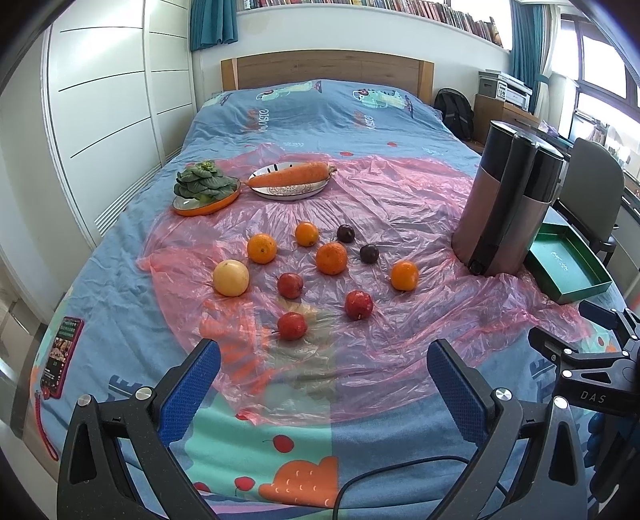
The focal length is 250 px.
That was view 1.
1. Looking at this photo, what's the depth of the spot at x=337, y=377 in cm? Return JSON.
{"estimate_cm": 23.2}
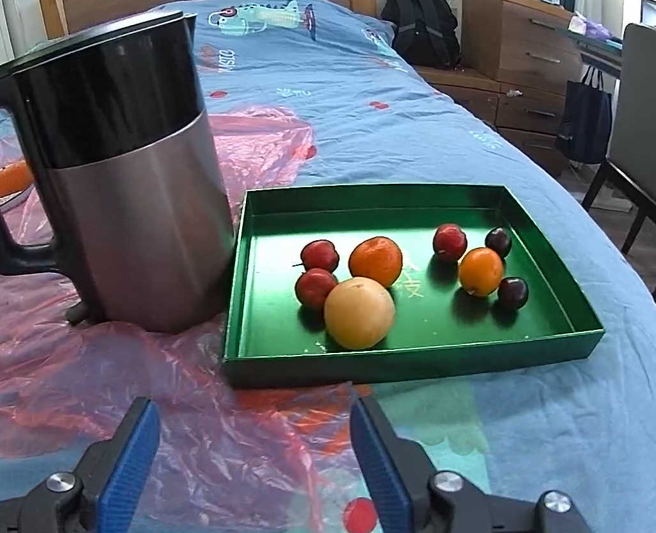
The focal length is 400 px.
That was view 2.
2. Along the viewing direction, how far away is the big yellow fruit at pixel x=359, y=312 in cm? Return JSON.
{"estimate_cm": 26.5}
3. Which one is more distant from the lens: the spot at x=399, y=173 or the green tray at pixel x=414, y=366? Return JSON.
{"estimate": "spot at x=399, y=173"}
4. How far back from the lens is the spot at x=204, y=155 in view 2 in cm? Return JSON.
{"estimate_cm": 25.9}
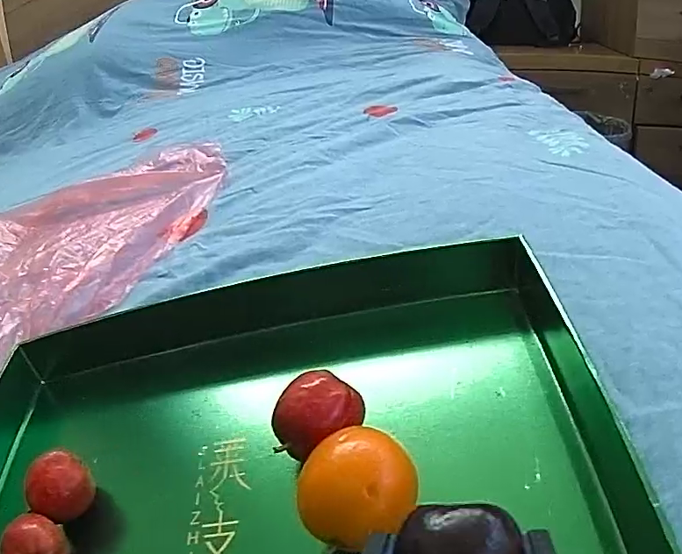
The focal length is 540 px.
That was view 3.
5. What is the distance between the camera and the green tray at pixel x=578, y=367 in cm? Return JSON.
{"estimate_cm": 18.5}
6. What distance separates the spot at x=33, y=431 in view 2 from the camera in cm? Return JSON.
{"estimate_cm": 20.2}
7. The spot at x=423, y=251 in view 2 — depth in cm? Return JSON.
{"estimate_cm": 37.0}
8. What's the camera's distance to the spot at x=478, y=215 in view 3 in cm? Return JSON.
{"estimate_cm": 34.4}
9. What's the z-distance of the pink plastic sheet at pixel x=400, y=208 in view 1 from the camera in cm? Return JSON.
{"estimate_cm": 43.7}
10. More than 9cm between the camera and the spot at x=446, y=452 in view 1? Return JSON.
{"estimate": true}
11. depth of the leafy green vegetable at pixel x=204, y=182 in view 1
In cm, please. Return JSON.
{"estimate_cm": 46.0}
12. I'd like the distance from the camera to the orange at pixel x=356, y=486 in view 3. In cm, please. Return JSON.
{"estimate_cm": 15.2}
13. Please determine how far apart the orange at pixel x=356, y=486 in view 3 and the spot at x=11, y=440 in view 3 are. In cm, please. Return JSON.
{"estimate_cm": 22.1}
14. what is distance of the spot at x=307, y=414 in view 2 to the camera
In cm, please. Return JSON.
{"estimate_cm": 23.2}
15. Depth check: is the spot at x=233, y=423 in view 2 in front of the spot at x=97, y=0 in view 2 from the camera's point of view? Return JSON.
{"estimate": true}
